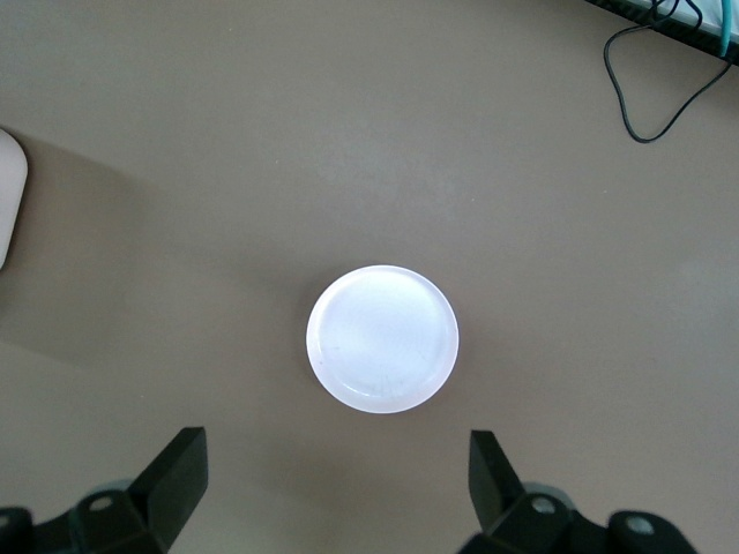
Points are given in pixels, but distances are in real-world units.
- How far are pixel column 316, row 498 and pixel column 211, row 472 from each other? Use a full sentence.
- The actual distance between pixel column 316, row 498 and pixel column 211, row 472 is close to 14.3 centimetres.
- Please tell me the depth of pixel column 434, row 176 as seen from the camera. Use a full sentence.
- Pixel column 434, row 176 is at a depth of 54.0 centimetres.
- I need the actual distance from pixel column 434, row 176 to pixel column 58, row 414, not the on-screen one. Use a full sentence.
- The distance separating pixel column 434, row 176 and pixel column 58, row 414 is roughly 57.8 centimetres.
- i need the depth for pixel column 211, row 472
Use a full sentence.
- Judging by eye, pixel column 211, row 472 is 58.9 centimetres from the camera.
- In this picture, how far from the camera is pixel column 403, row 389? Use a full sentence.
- From the lens, pixel column 403, row 389 is about 56.7 centimetres away.
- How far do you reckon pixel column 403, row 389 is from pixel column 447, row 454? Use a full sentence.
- distance from pixel column 403, row 389 to pixel column 447, row 454 is roughly 10.6 centimetres
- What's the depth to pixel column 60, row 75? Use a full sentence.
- From the viewpoint of this photo, pixel column 60, row 75 is 53.5 centimetres away.
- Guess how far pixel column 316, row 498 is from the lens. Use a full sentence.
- From the lens, pixel column 316, row 498 is about 59.0 centimetres away.
